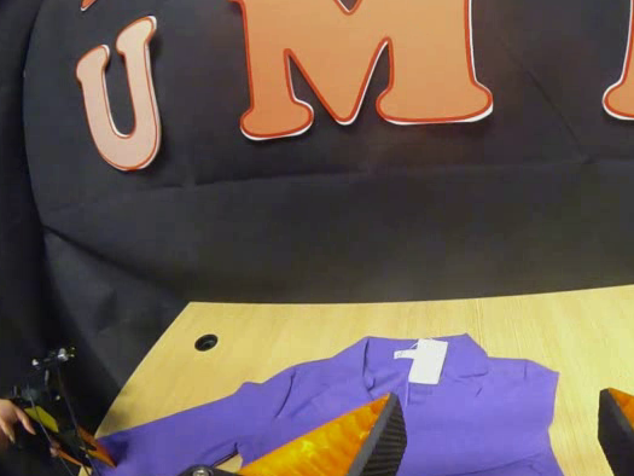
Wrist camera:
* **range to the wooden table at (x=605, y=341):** 461 mm.
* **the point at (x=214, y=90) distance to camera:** 532 mm.
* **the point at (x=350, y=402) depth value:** 497 mm.
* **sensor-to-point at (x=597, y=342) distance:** 465 mm.
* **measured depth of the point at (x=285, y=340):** 697 mm.
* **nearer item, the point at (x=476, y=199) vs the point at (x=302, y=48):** The point at (x=302, y=48).
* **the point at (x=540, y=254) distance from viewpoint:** 557 mm.
